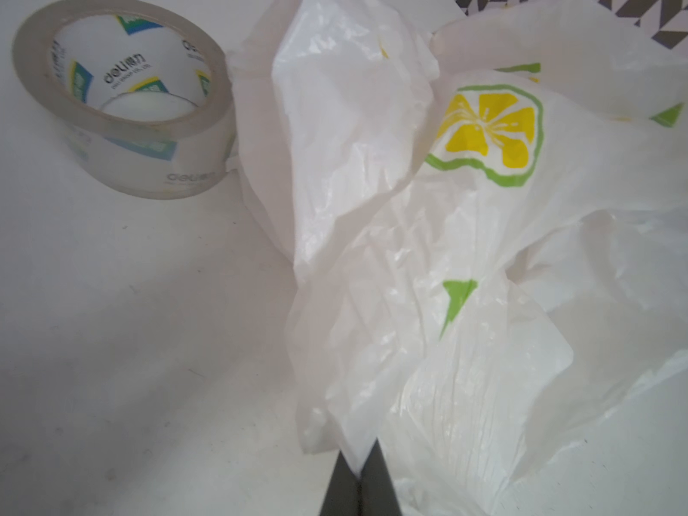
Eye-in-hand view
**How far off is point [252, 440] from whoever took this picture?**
16.0 centimeters

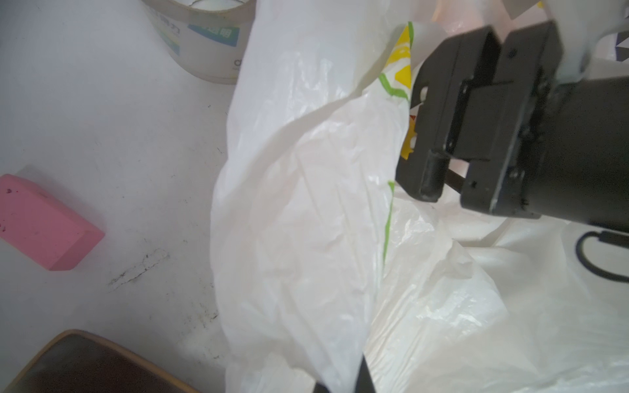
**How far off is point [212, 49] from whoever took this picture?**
16.3 centimeters

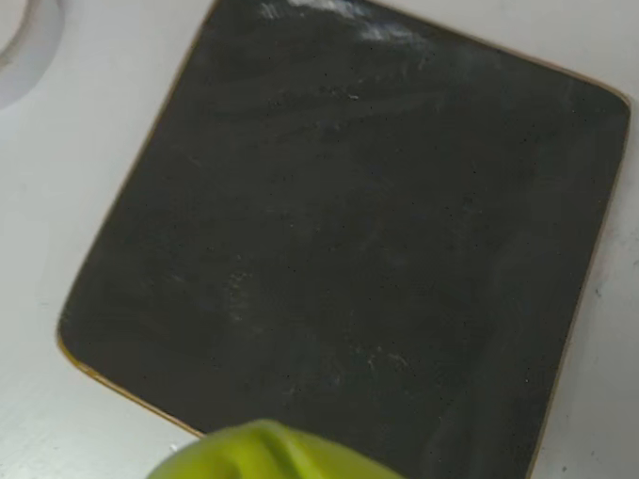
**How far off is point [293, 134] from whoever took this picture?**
29.6 centimeters

